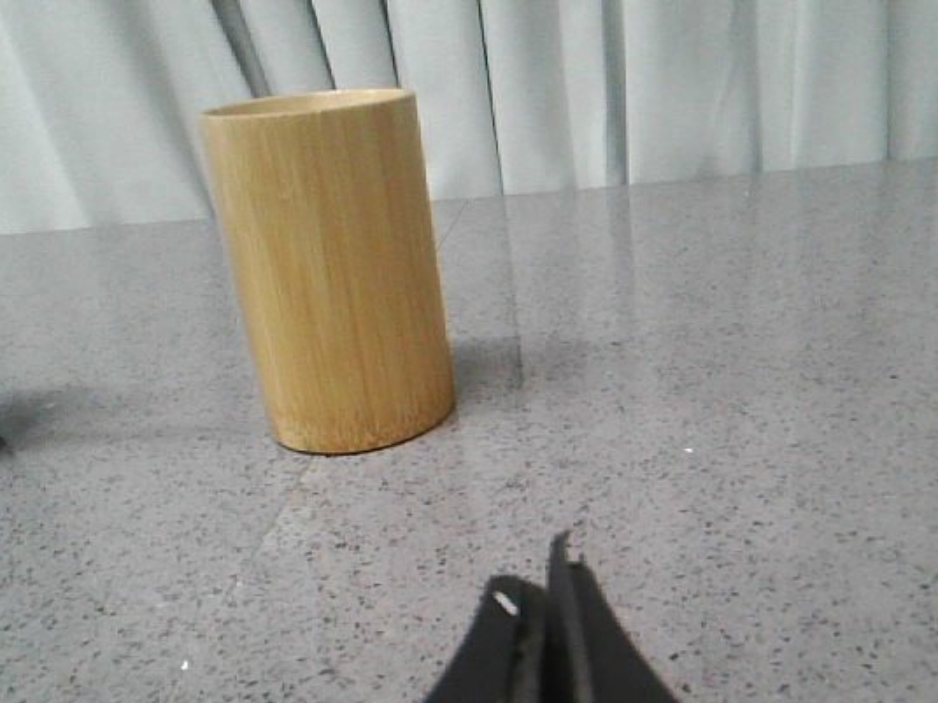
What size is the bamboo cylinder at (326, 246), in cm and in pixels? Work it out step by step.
Physical size ≈ 14.8 cm
Edges: (305, 96), (356, 451)
Apparent size = √((356 − 305)² + (451 − 96)²) = 359 px
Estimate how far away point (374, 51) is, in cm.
71.6
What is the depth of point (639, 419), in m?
0.350
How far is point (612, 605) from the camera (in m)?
0.247
